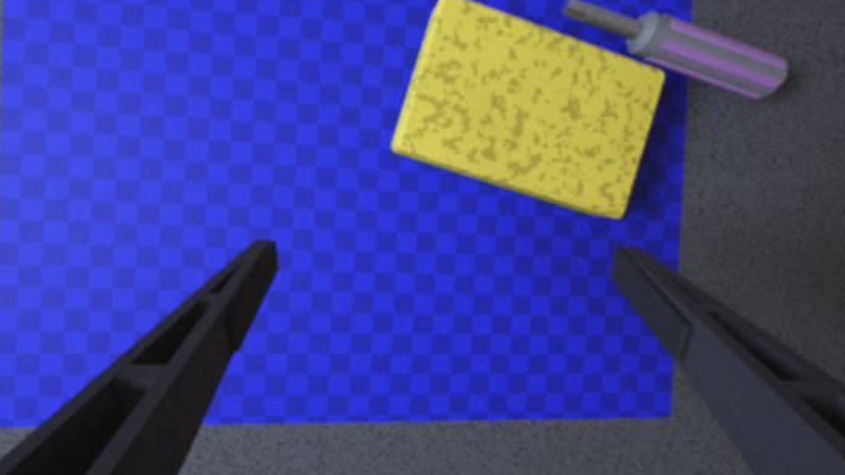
Prompt: Is the screwdriver on the left or right of the gripper as seen in the photo?
Response: It's right for the screwdriver.

Prompt: Is the sponge on the left or right of the gripper as seen in the photo?
Response: It's right for the sponge.

Prompt: Is the spot at pixel [52, 63] on the left or right of the gripper as seen in the photo?
Response: It's left for the spot at pixel [52, 63].

Prompt: In image space from the wrist cam, does the gripper go up or down toward the screwdriver?
Response: Up from the camera's view.

Prompt: Using the camera on the wrist, should the hand be nudged up or down to point right at the sponge?
Response: The gripper should go up.

Prompt: How big a vertical shift, in the gripper's frame, aims the gripper at the spot at pixel [52, 63]? A rough figure will do.
Response: A correction of 4 cm up.

Prompt: Along the approach direction, how far must the gripper still advance to reach the screwdriver? A rough figure will do.
Response: Looks like 12 cm.

